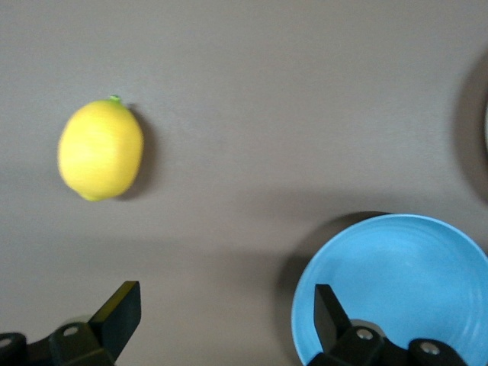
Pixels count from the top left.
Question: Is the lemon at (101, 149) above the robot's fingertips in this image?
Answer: Yes

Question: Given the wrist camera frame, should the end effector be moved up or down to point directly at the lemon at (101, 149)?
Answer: Up

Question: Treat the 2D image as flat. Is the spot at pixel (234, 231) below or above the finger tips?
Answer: Above

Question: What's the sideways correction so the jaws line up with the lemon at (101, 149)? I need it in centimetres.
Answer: 10.0 centimeters left

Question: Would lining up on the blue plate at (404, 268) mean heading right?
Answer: Yes

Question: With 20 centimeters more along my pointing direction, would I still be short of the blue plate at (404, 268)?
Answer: No

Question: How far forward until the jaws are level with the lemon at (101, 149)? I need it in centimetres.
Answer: 6.7 centimeters

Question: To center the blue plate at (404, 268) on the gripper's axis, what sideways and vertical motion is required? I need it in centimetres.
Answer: 16.8 centimeters right and 3.1 centimeters down

